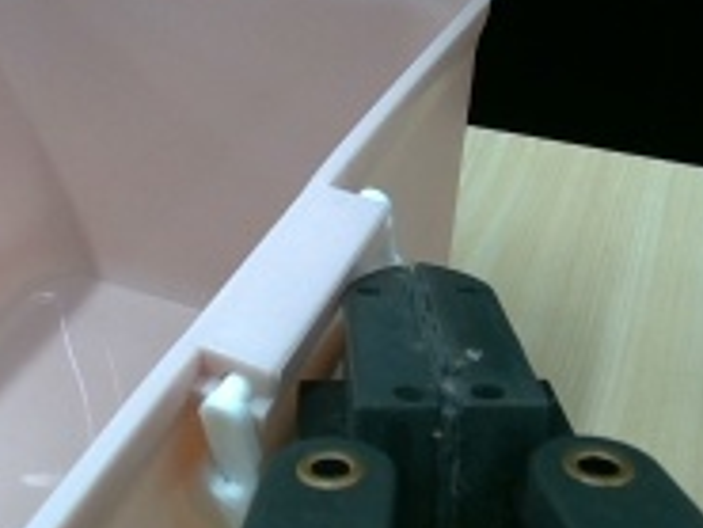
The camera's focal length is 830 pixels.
Estimate the distance that separates the point at (93, 115) and the point at (427, 415). I need it in inches. Digits only.
Answer:
7.8
Which is the far one, the point at (134, 1) or the point at (530, 264)?
Answer:
point at (530, 264)
What's the z-distance of the point at (93, 115) from the camera? I need it in inches. Digits only.
Answer:
9.6
